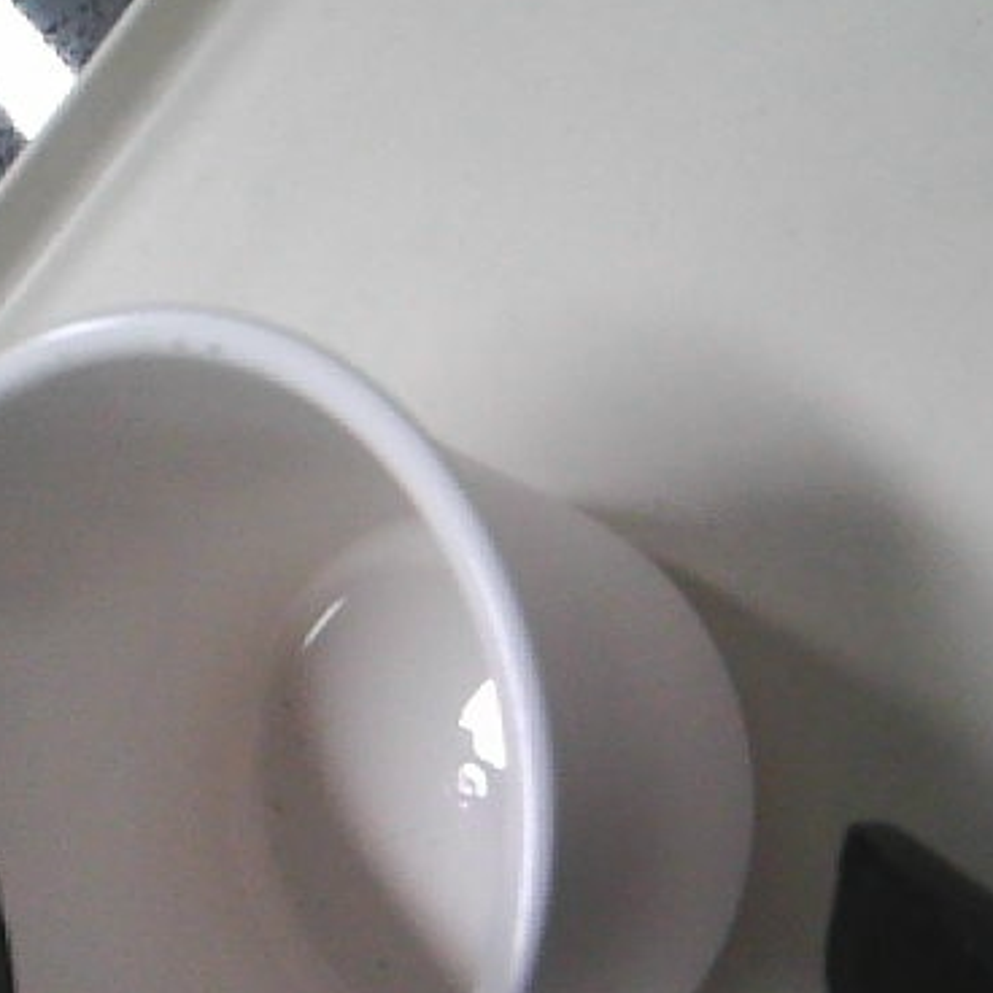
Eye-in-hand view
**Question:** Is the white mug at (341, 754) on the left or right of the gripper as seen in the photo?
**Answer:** Left, that's it.

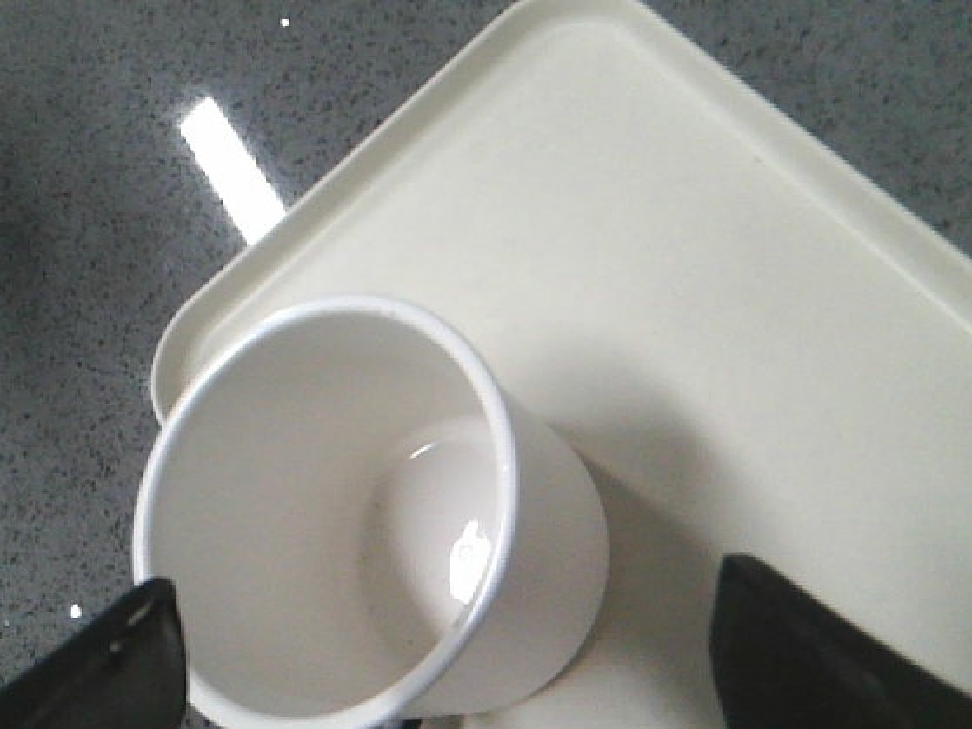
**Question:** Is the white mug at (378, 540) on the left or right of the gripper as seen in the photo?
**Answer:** Left, that's it.

